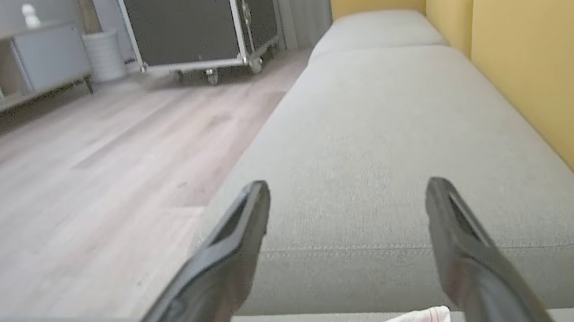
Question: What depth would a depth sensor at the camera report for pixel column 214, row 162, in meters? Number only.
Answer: 1.553

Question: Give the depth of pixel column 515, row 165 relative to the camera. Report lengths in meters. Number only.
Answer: 0.524

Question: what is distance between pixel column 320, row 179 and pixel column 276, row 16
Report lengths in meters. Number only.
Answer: 2.965

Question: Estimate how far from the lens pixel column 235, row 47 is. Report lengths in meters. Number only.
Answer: 2.472

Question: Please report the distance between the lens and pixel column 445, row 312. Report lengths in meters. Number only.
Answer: 0.298

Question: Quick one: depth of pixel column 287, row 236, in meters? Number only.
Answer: 0.487

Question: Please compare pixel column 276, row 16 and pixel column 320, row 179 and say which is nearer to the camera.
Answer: pixel column 320, row 179

